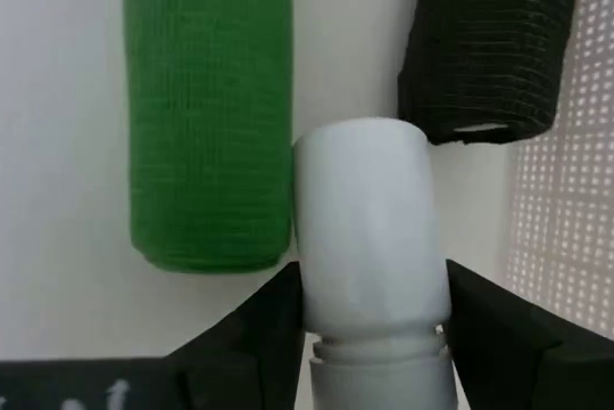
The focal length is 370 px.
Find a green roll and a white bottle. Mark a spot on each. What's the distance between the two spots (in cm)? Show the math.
Green roll: at (207, 136), depth ~ 7.4 cm
White bottle: at (367, 228), depth ~ 8.1 cm
Difference in the image plane ~ 3.8 cm
Depth difference = 8.1 - 7.4 = 0.7 cm
Distance = sqrt(difference in the image plane**2 + depth difference**2) = sqrt(3.8**2 + 0.7**2) = 3.9 cm
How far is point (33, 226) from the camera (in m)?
0.10
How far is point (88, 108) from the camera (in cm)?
10.0
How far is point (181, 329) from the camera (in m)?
0.12
